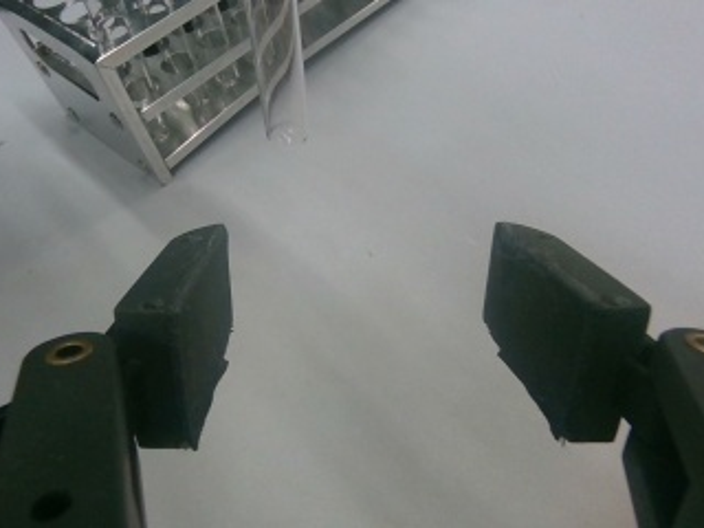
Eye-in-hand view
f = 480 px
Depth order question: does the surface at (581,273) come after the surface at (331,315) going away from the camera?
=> no
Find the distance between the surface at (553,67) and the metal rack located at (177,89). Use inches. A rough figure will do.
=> Straight line: 8 inches.
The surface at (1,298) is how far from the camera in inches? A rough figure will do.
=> 8 inches.
